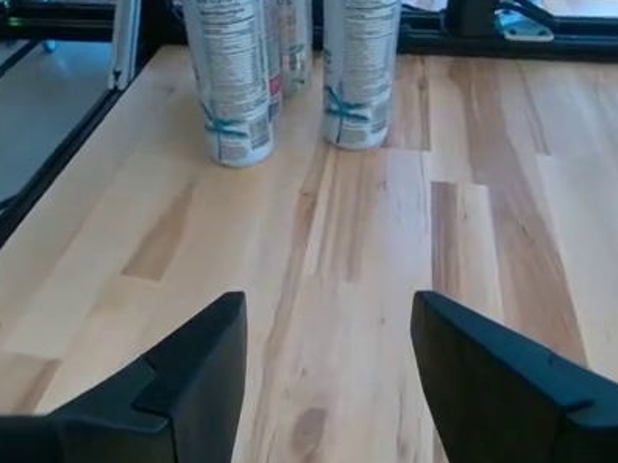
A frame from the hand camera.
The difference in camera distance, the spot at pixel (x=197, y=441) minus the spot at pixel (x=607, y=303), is -26.2 cm.
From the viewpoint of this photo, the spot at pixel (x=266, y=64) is 38.8 cm away.
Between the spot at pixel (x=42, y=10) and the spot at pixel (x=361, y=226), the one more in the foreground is the spot at pixel (x=361, y=226).
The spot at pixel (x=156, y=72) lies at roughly 55.8 cm from the camera.
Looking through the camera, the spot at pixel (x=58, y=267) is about 35.6 cm away.
